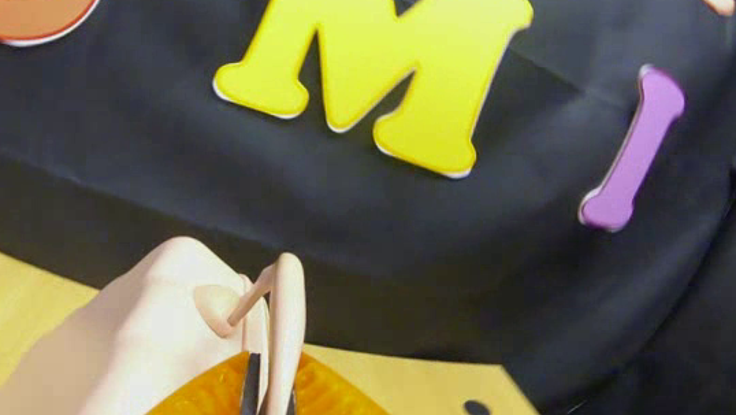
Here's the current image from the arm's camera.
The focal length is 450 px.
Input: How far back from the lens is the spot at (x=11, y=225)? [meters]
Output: 0.41 m
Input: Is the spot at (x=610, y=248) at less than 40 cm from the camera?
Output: no
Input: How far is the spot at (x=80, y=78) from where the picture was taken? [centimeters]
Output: 38 cm
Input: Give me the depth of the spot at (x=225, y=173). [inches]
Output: 18 in
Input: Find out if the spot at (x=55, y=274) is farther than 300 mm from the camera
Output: yes
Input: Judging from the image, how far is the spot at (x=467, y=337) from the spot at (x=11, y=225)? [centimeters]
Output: 69 cm
